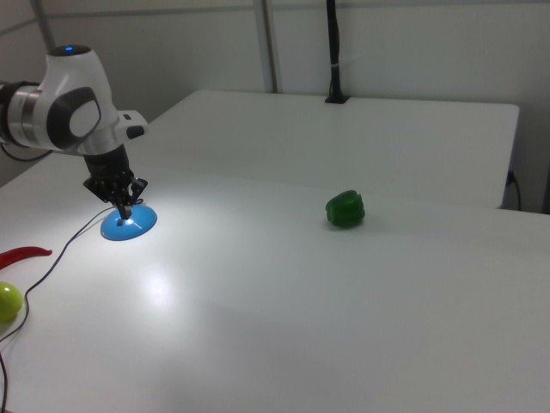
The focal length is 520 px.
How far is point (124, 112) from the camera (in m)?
0.967
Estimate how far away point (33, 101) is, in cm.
78.5
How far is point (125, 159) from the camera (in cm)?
97.2
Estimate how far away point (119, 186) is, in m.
0.998
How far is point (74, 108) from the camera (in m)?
0.795
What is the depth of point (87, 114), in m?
0.824
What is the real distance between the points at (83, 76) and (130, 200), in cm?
27.1
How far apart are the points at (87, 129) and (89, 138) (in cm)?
7.3
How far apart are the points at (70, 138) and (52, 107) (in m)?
0.053
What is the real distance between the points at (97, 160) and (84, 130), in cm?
12.0
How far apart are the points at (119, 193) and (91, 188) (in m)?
0.065
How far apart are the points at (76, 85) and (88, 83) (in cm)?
2.4
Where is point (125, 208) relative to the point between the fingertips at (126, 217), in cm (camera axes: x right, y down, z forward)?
0.6, -1.8, -2.6
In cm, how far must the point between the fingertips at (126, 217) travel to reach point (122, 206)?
4.0
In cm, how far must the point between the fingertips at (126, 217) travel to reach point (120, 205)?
4.4
